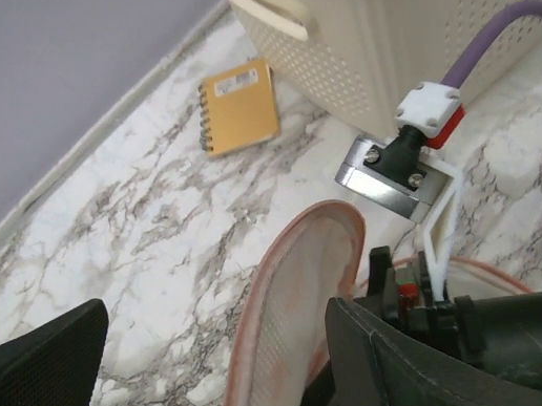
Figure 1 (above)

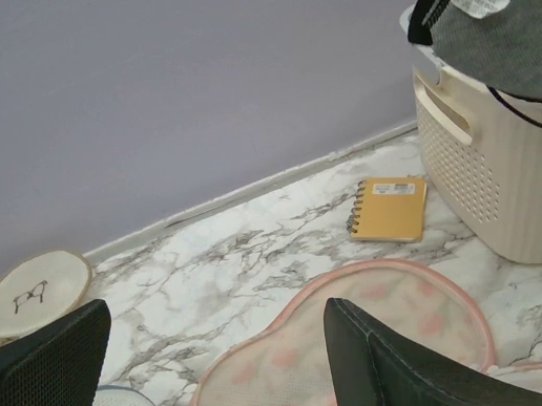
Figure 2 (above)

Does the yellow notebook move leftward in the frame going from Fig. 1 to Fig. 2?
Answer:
no
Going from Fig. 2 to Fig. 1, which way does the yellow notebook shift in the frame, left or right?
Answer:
left
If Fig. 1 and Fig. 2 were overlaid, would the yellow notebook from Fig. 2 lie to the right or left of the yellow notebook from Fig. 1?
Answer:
right
